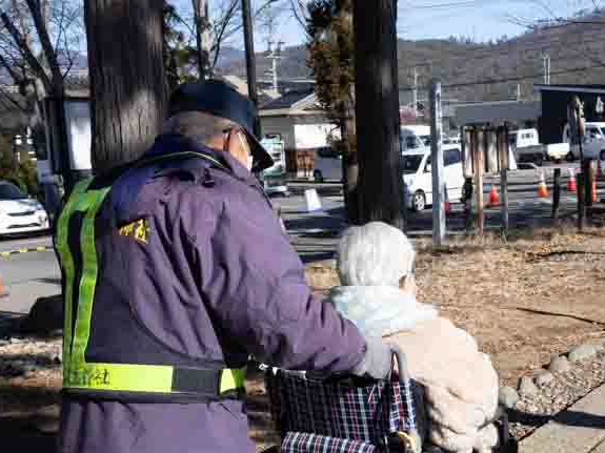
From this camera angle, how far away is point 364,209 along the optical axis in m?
6.75

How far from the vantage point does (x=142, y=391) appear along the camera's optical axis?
2364 mm

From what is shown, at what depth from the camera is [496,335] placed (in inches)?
300

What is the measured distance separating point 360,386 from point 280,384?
0.30 metres

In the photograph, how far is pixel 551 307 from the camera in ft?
28.6

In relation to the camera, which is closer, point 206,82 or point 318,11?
point 206,82

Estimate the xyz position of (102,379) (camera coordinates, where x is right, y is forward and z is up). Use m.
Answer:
(-0.44, 2.38, -0.34)

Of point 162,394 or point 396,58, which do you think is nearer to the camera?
point 162,394

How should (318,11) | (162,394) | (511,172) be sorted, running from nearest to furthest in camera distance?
(162,394) → (318,11) → (511,172)

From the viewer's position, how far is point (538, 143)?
46.9 meters

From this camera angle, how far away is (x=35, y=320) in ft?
28.5

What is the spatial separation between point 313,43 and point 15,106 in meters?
25.9

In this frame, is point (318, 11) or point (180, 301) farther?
point (318, 11)

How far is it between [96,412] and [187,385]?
0.70 feet

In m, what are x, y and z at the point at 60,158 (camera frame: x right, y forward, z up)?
(-1.62, 7.55, 0.45)

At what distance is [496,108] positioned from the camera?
74.0 m

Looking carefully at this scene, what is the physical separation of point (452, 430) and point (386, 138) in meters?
3.91

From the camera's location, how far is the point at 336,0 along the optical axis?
75.9 ft

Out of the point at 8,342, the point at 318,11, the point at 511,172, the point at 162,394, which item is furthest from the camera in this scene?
the point at 511,172

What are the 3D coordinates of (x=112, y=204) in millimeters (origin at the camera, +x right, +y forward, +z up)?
(-418, 2443, 44)

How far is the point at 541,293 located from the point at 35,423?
510 centimetres

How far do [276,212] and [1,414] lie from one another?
390 centimetres

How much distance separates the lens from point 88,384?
240cm
